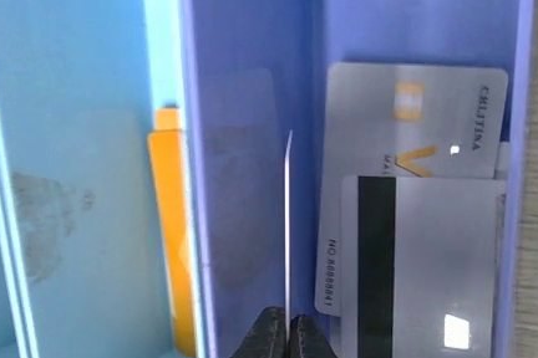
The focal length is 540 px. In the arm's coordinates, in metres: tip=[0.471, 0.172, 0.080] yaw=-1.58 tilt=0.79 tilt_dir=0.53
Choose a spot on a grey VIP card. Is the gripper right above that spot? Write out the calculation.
Grey VIP card: at (414, 114)
Spot straight below the gripper: (347, 283)
Error right in the picture ≈ 0.021 m
Error up in the picture ≈ 0.056 m
Picture right, in the arm's axes = (cos(yaw), sin(yaw)) = (cos(-1.58), sin(-1.58)) = (-0.009, -1.000)
Picture up, in the arm's axes = (-sin(yaw), cos(yaw)) = (1.000, -0.009)
Move = error right × picture right + error up × picture up = 0.021 × (-0.009, -1.000) + 0.056 × (1.000, -0.009) = (0.056, -0.022) m
Goal = tip + move = (0.471, 0.172) + (0.056, -0.022) = (0.527, 0.150) m
Distance to move = √(0.056² + (-0.022)²) = 0.060 m
Lined up (within 0.02 m)? 0.060 ≥ 0.02, so no
